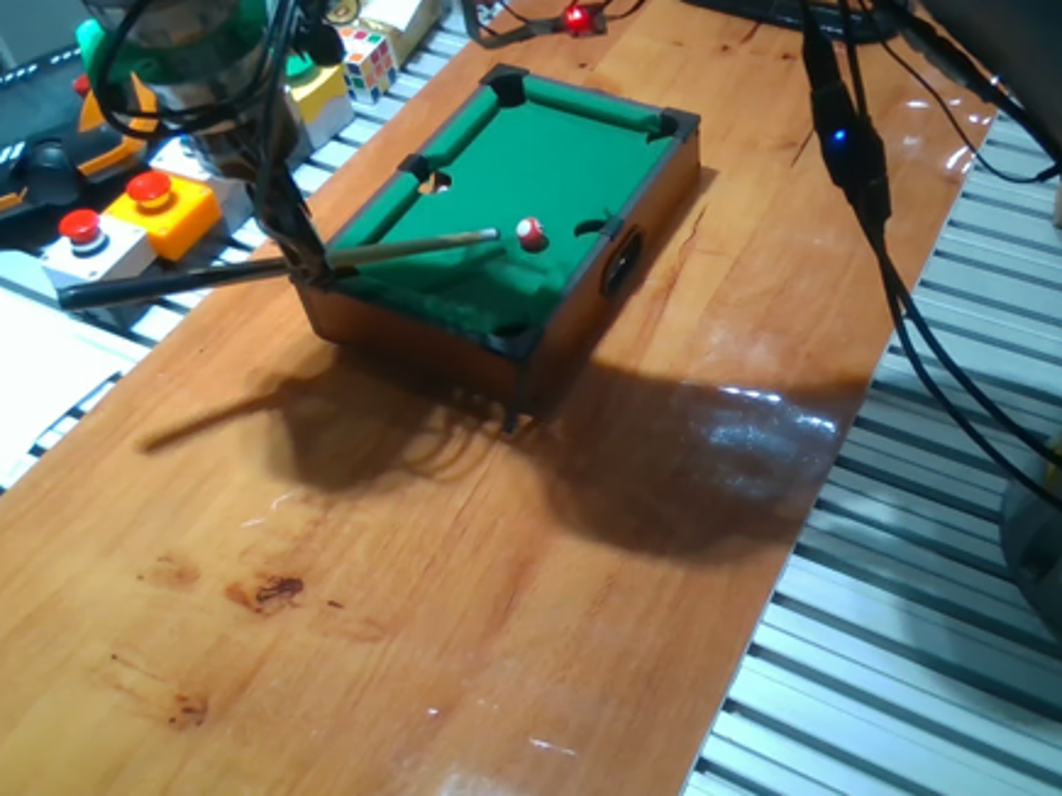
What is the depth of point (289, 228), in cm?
81.1
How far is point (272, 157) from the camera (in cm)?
79.8
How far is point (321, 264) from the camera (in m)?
0.90
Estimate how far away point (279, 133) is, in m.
0.80
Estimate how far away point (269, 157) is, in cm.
79.7
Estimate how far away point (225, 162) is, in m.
0.79
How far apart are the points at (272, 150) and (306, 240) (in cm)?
7.1
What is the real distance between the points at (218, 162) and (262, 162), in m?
0.03
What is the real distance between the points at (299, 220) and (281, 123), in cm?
7.0
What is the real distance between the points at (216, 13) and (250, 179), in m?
0.13
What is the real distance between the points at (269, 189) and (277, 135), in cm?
4.2
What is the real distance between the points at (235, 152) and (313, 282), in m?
0.14
